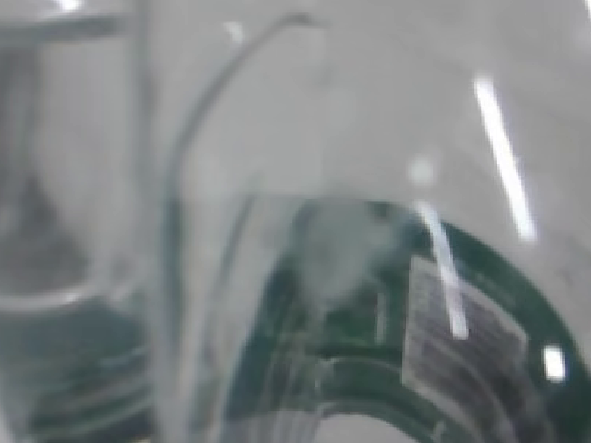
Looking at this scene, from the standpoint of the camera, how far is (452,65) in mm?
322

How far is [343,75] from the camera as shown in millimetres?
315

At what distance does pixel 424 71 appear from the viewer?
321 mm

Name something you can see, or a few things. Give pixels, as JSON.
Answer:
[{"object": "Nongfu Spring water bottle", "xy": [310, 251]}]

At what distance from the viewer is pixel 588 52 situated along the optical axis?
0.321 metres

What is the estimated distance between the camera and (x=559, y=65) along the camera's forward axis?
0.321 metres

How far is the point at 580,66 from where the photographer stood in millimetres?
320
